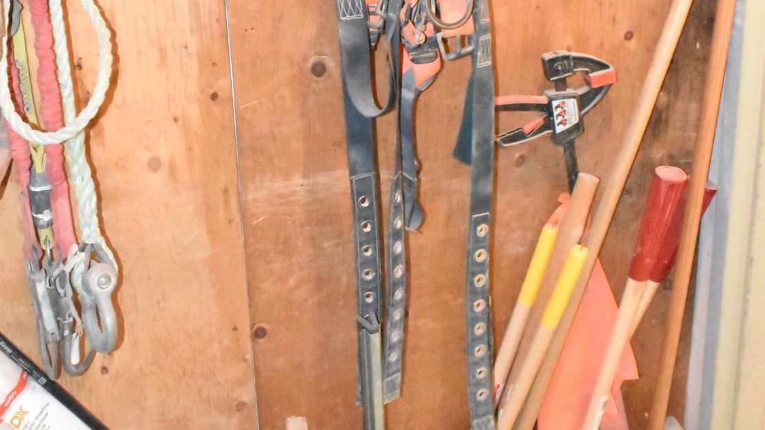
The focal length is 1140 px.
- How far away from the viewer does the broom handle at (609,192) sit? (in m) Tell me briefly.
- About 1.80 metres.
- Figure out the length of the carabiner at (43,318). (in m) Tell me briefly.
- close to 0.17 metres
- What is the distance between the camera and the black webbing strap at (363,220)? (in m) Tell me briefly.
- Somewhere near 1.67 metres.
- How far apart are the black webbing strap at (363,220) and the carabiner at (43,318) in real space, point to point? (in m) Tell me briefly.
- I get 0.48 metres.
